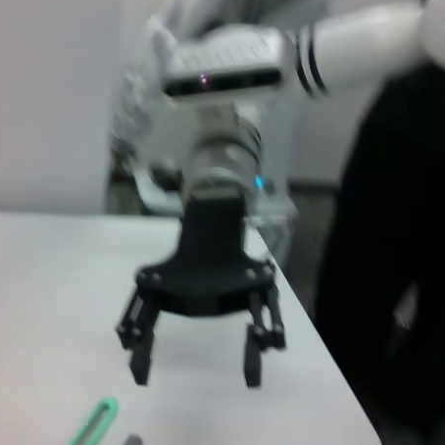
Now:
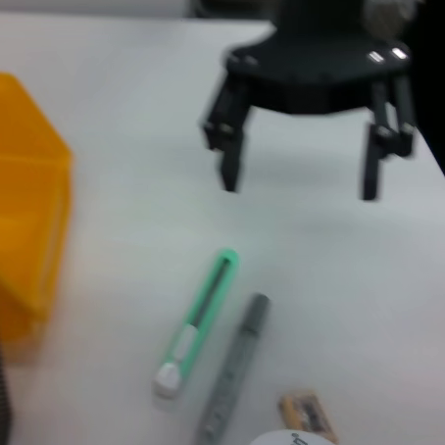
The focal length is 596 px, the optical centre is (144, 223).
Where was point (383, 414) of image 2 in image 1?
out of view
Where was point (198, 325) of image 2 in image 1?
out of view
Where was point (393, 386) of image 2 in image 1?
out of view
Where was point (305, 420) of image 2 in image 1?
out of view
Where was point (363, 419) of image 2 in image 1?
out of view
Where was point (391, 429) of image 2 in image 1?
out of view
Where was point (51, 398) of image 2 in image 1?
out of view
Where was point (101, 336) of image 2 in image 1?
out of view
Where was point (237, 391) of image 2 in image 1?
out of view
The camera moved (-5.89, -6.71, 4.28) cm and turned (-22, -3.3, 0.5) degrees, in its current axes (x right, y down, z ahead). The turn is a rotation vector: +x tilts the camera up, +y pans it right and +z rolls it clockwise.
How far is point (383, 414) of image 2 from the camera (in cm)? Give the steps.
In image 1: out of view, so can't triangulate
Depth ≈ 35.5 cm
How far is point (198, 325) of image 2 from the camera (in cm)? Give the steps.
In image 1: out of view, so can't triangulate
Depth ≈ 38.6 cm
